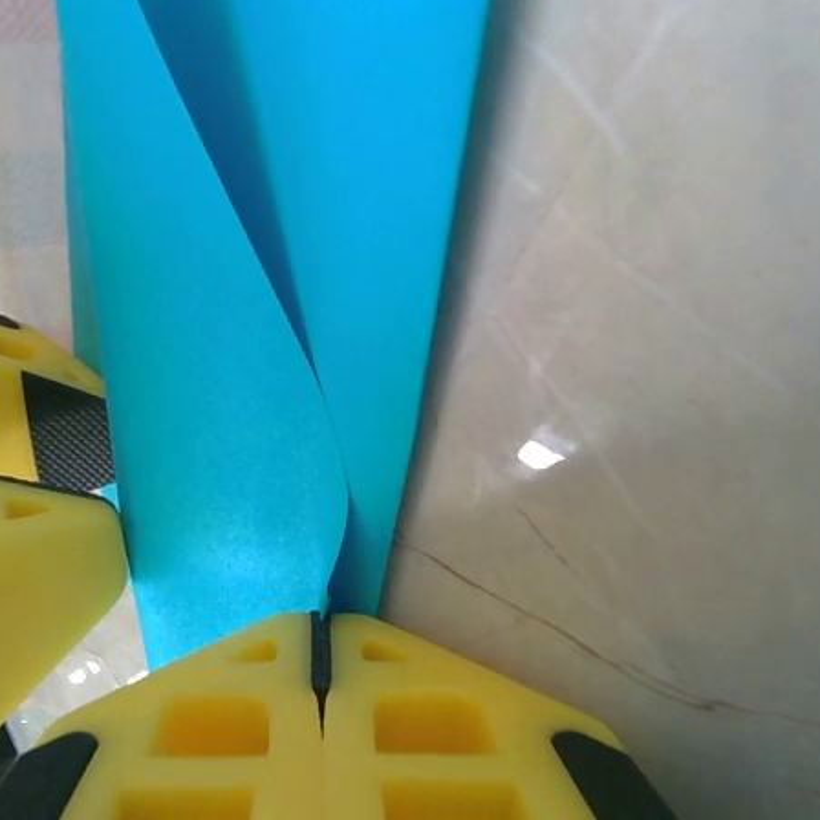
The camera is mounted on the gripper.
1. Work out how much the end effector should move sideways and vertically to point at the teal paper at (317, 64). In meters, please.
Aiming the tool tip at the teal paper at (317, 64) without moving forward requires 0.001 metres to the left and 0.069 metres up.
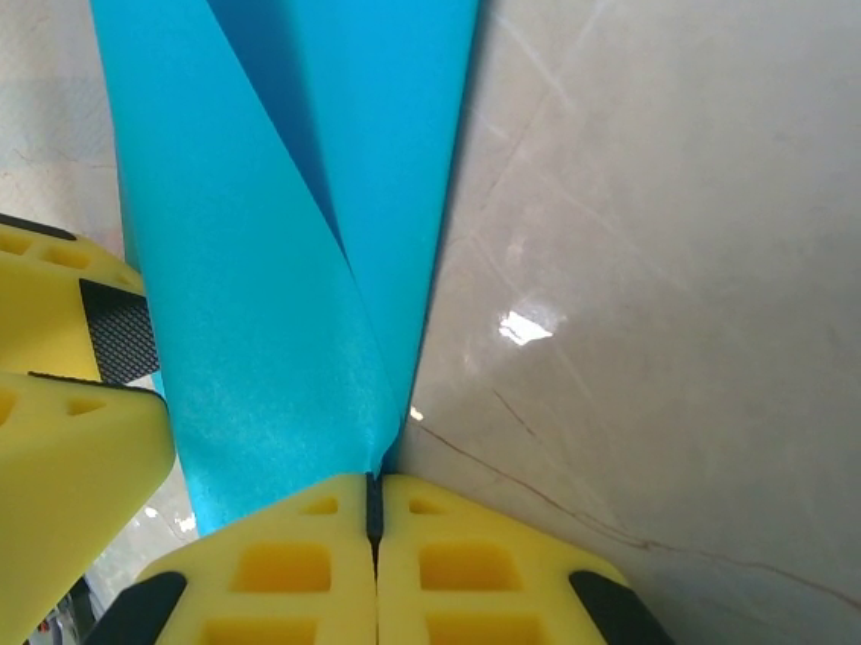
2. Work out how much the end effector should move sideways and vertically to point at the teal paper at (285, 58). In meters, please.
Aiming the tool tip at the teal paper at (285, 58) without moving forward requires 0.012 metres to the left and 0.065 metres up.
